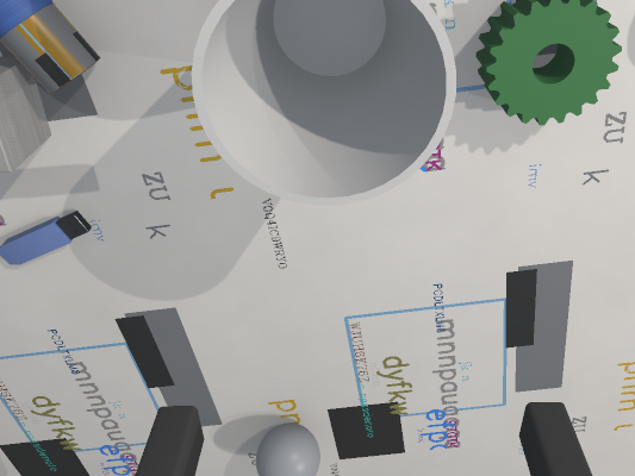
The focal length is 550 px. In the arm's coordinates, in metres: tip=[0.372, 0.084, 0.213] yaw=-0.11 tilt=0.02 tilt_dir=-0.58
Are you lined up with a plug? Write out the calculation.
Plug: pixel (43, 238)
Going straight down, the gripper lands at: (350, 143)
Error right in the image ≈ -0.162 m
Error up in the image ≈ -0.049 m
Image right, in the arm's axes = (cos(yaw), sin(yaw)) = (cos(-0.11), sin(-0.11)) = (0.994, -0.110)
Image up, in the arm's axes = (-sin(yaw), cos(yaw)) = (0.110, 0.994)
Move = error right × image right + error up × image up = -0.162 × (0.994, -0.110) + (-0.049) × (0.110, 0.994) = (-0.166, -0.031) m
New position = tip + move = (0.372, 0.084) + (-0.166, -0.031) = (0.206, 0.053) m
Length of the move = √((-0.166)² + (-0.031)²) = 0.169 m
Lined up (within 0.02 m)? 0.169 ≥ 0.02, so no
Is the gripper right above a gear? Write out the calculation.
Gear: pixel (568, 62)
Going straight down, the gripper lands at: (350, 143)
Error right in the image ≈ 0.096 m
Error up in the image ≈ 0.046 m
Image right, in the arm's axes = (cos(yaw), sin(yaw)) = (cos(-0.11), sin(-0.11)) = (0.994, -0.110)
Image up, in the arm's axes = (-sin(yaw), cos(yaw)) = (0.110, 0.994)
Move = error right × image right + error up × image up = 0.096 × (0.994, -0.110) + 0.046 × (0.110, 0.994) = (0.100, 0.035) m
New position = tip + move = (0.372, 0.084) + (0.100, 0.035) = (0.472, 0.119) m
Length of the move = √(0.100² + 0.035²) = 0.106 m
Lined up (within 0.02 m)? 0.106 ≥ 0.02, so no
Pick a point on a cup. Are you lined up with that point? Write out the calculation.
Cup: pixel (324, 79)
Going straight down, the gripper lands at: (350, 143)
Error right in the image ≈ -0.011 m
Error up in the image ≈ 0.036 m
Image right, in the arm's axes = (cos(yaw), sin(yaw)) = (cos(-0.11), sin(-0.11)) = (0.994, -0.110)
Image up, in the arm's axes = (-sin(yaw), cos(yaw)) = (0.110, 0.994)
Move = error right × image right + error up × image up = -0.011 × (0.994, -0.110) + 0.036 × (0.110, 0.994) = (-0.007, 0.037) m
New position = tip + move = (0.372, 0.084) + (-0.007, 0.037) = (0.365, 0.121) m
Length of the move = √((-0.007)² + 0.037²) = 0.038 m
Lined up (within 0.02 m)? 0.038 ≥ 0.02, so no
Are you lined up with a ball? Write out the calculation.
Ball: pixel (287, 452)
Going straight down, the gripper lands at: (350, 143)
Error right in the image ≈ -0.042 m
Error up in the image ≈ -0.202 m
Image right, in the arm's axes = (cos(yaw), sin(yaw)) = (cos(-0.11), sin(-0.11)) = (0.994, -0.110)
Image up, in the arm's axes = (-sin(yaw), cos(yaw)) = (0.110, 0.994)
Move = error right × image right + error up × image up = -0.042 × (0.994, -0.110) + (-0.202) × (0.110, 0.994) = (-0.064, -0.196) m
New position = tip + move = (0.372, 0.084) + (-0.064, -0.196) = (0.308, -0.112) m
Length of the move = √((-0.064)² + (-0.196)²) = 0.206 m
Lined up (within 0.02 m)? 0.206 ≥ 0.02, so no
